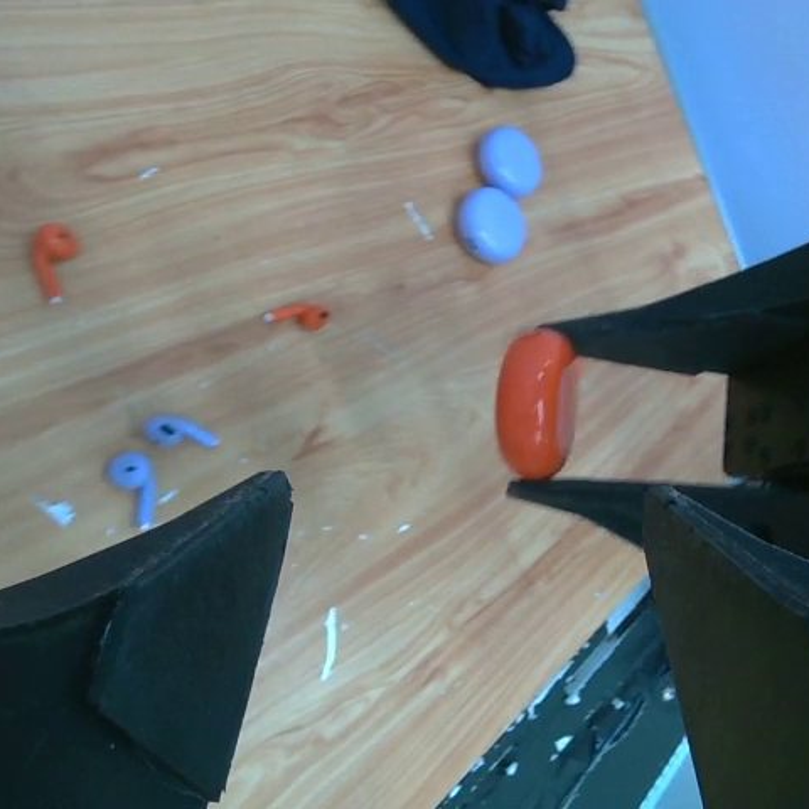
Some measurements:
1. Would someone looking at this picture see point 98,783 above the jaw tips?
no
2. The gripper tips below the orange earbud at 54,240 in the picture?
yes
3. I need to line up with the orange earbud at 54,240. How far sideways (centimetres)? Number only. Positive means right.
-17.2
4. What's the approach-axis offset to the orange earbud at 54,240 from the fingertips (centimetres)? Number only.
14.1
